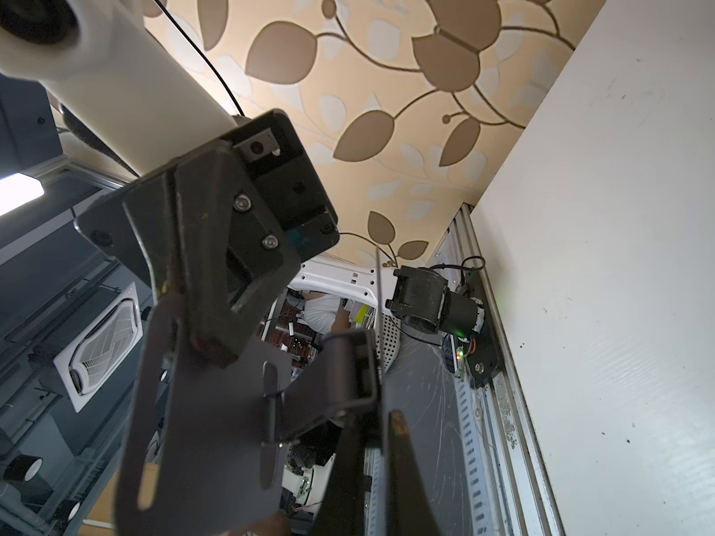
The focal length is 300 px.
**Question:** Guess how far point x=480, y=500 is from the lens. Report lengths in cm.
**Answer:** Approx. 35.4 centimetres

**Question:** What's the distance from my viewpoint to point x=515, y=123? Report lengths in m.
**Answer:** Approx. 0.585 metres

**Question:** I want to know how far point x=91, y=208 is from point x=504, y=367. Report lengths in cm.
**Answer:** Approx. 42.2 centimetres

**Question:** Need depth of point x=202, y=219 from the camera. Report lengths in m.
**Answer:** Approx. 0.117 metres

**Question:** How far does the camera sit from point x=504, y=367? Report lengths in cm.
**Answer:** Approx. 38.5 centimetres

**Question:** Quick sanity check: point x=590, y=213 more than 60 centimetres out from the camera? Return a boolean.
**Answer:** False

